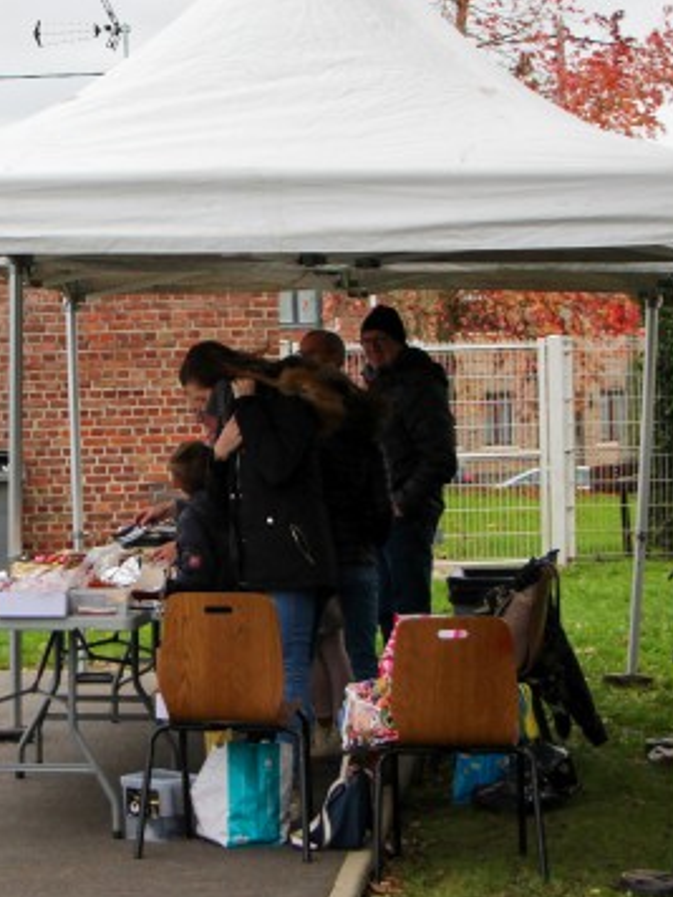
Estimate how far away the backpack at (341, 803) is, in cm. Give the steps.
Edges: (365, 766), (325, 850)
Physical span ~ 33.6 cm
Span in pixels = sqrt((365 - 325)**2 + (850 - 766)**2) = 93 px
Focal length ~ 2270 px
Depth = focal length * physical span / span in pixels = 2270 * 33.6 / 93 = 820.1 cm
